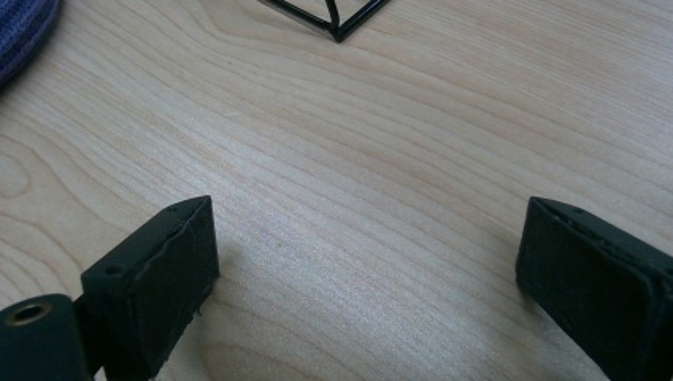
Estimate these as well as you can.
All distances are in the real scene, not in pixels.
the point at 200,226 ↔ the point at 432,123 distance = 8.5 centimetres
the point at 105,210 ↔ the point at 535,230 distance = 12.2 centimetres
the point at 597,235 ↔ the point at 372,18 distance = 12.4 centimetres
camera range to the point at 372,18 = 15.0 centimetres
camera depth of the point at 535,230 = 7.9 centimetres
measured depth of the point at 492,180 = 11.1 centimetres
